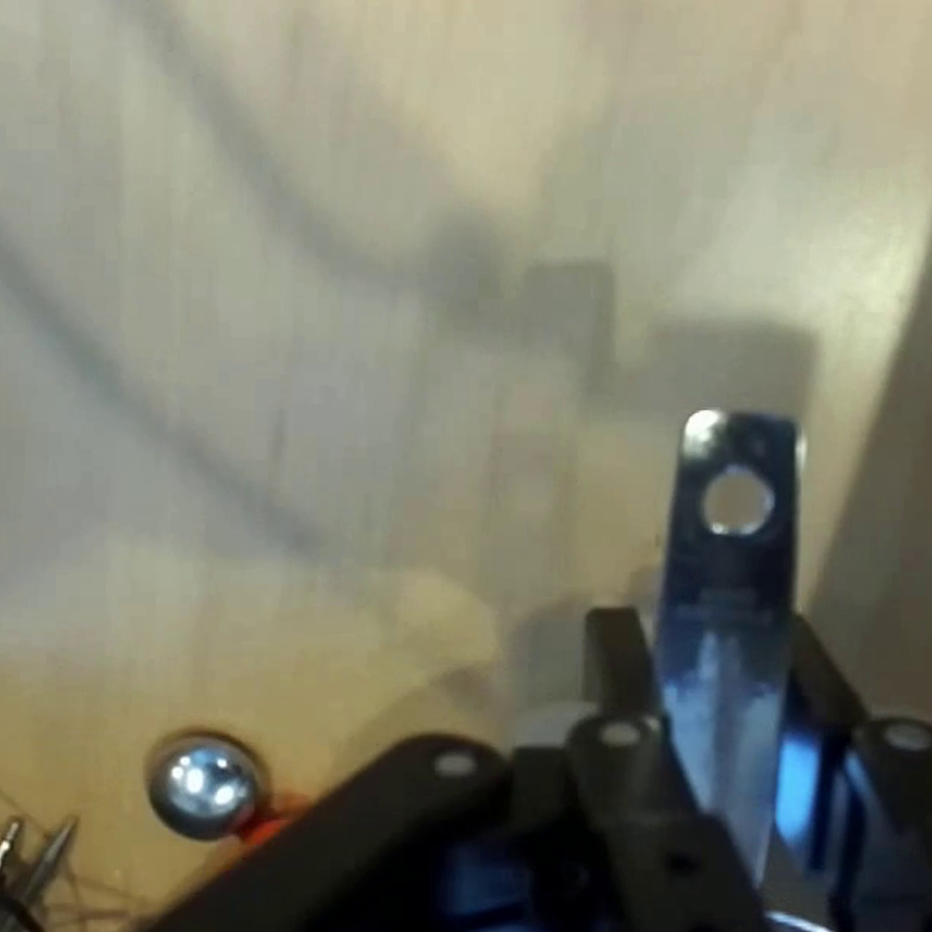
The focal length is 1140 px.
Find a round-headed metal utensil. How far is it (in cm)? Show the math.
Location: (207, 783)
Opposite edges: (171, 740), (238, 829)
Apparent span = sqrt((238 - 171)^2 + (829 - 740)^2) = 111 px
Physical span ≈ 2.2 cm
Distance from the camera = focal length * physical span / apparent span = 1140 * 2.2 / 111 = 22.6 cm
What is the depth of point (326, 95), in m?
0.166
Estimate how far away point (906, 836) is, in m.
0.106
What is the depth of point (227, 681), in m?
0.211
